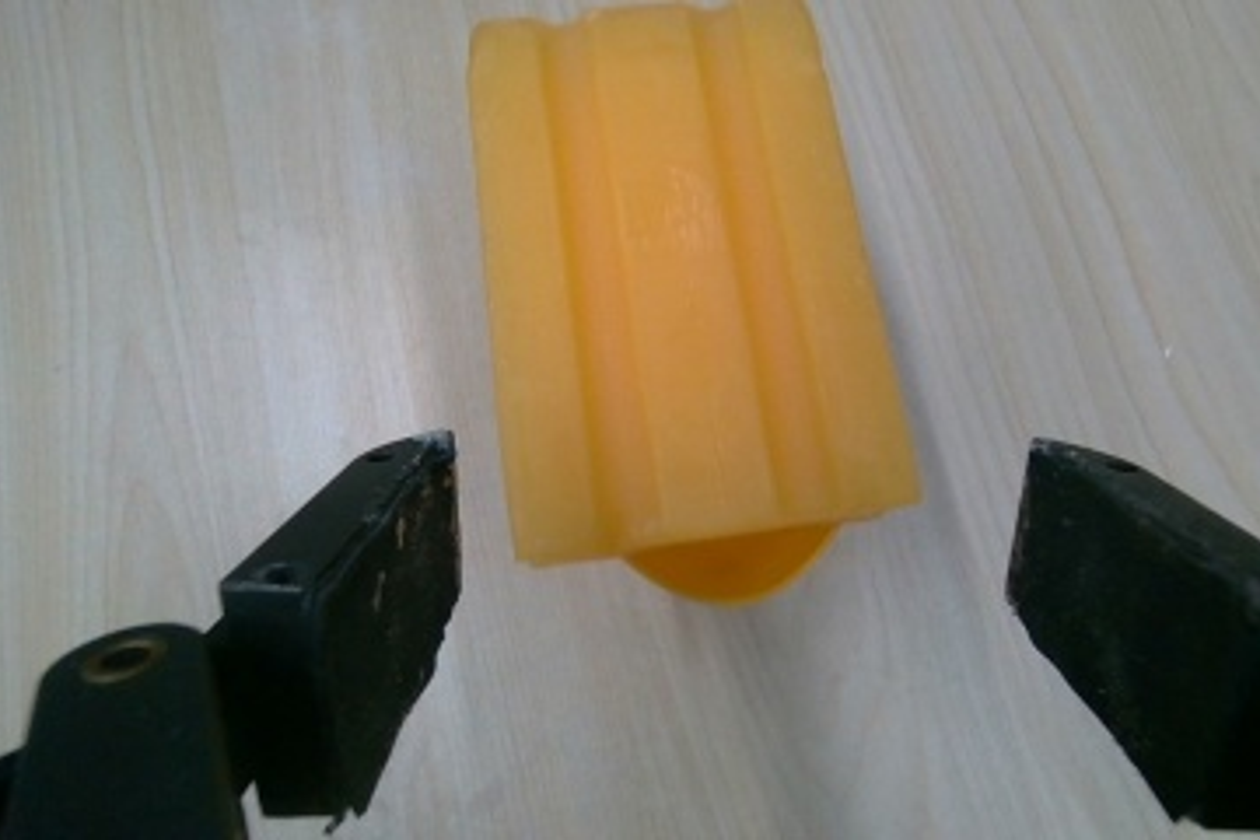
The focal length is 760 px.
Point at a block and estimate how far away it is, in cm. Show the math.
Location: (691, 295)
Edge pixels: (491, 325), (874, 282)
Size in the image = √((874 − 491)² + (325 − 282)²) = 385 px
Actual size ≈ 7.0 cm
Depth = focal length × actual size / size in the image = 760 × 7.0 / 385 = 13.8 cm
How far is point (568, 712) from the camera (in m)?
0.20
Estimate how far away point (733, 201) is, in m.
0.14
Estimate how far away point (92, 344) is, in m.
0.22
